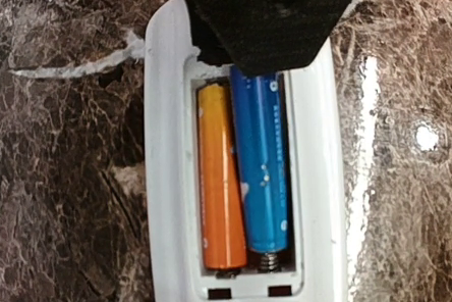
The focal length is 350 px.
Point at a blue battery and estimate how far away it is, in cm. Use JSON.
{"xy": [257, 95], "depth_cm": 7.5}
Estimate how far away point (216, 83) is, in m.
0.079
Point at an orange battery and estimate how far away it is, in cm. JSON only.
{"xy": [223, 230], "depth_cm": 7.7}
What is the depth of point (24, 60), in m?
0.097
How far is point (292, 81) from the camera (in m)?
0.078
